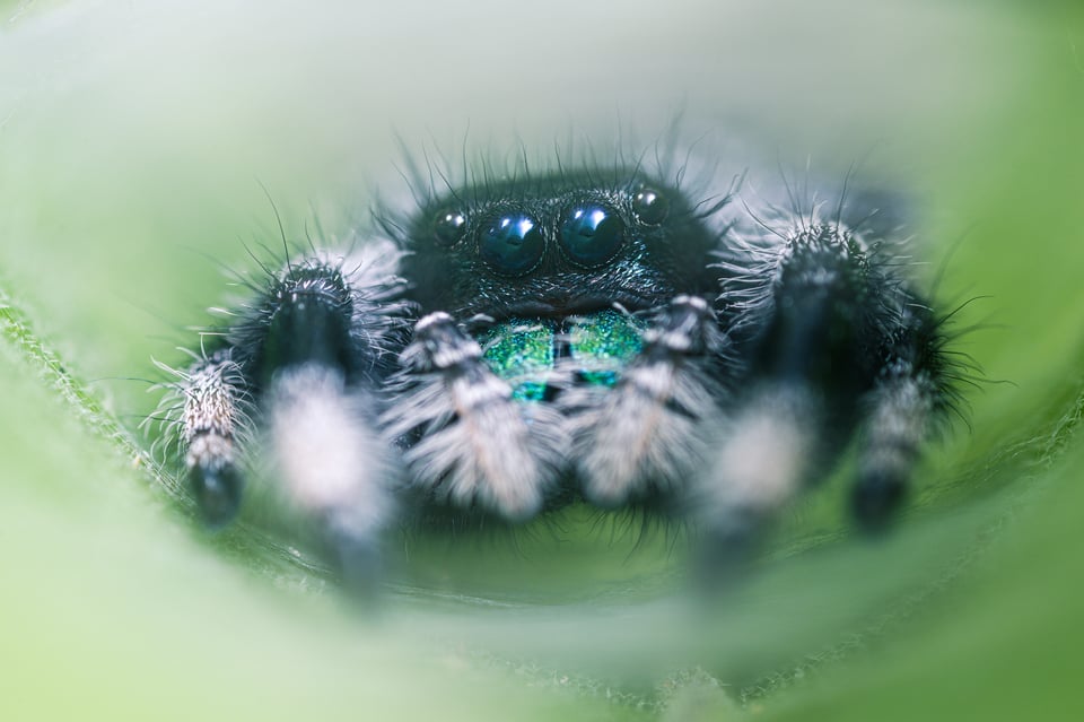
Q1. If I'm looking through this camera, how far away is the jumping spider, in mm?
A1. 19 mm

